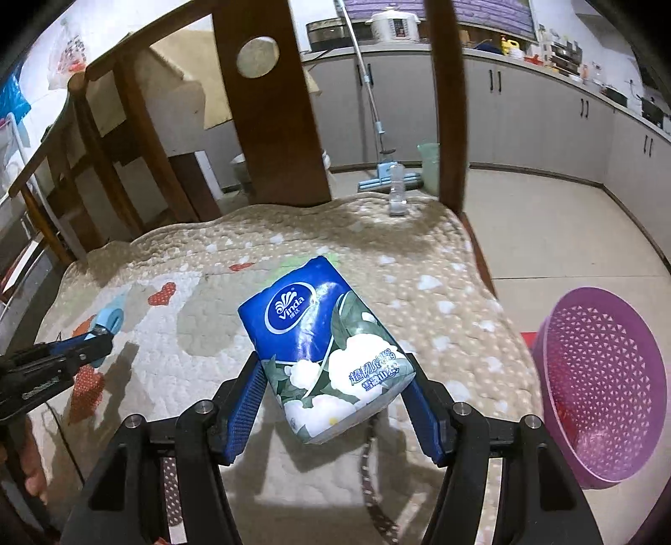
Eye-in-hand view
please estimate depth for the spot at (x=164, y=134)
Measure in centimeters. approx. 25.6 centimeters
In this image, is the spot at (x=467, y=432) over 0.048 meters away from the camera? yes
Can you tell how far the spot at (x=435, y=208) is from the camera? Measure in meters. approx. 0.260 meters
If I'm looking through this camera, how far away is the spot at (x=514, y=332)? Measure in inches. approx. 5.9 inches
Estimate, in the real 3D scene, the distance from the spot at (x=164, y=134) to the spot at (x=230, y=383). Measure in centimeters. approx. 36.0 centimeters
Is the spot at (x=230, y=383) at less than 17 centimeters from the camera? yes
